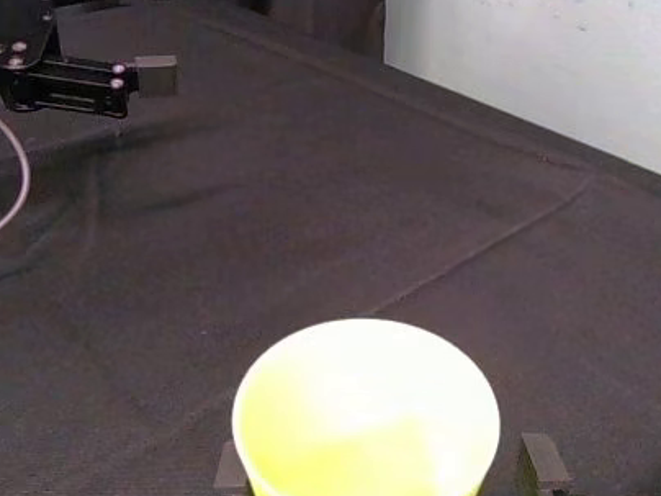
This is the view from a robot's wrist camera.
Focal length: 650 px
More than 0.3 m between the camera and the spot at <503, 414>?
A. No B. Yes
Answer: A. No
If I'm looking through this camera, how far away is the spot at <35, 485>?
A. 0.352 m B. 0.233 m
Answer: B. 0.233 m
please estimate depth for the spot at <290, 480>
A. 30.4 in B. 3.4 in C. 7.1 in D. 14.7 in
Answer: C. 7.1 in
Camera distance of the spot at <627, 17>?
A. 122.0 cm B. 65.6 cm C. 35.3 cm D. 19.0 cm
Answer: B. 65.6 cm
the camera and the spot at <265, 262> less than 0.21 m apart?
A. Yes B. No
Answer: B. No
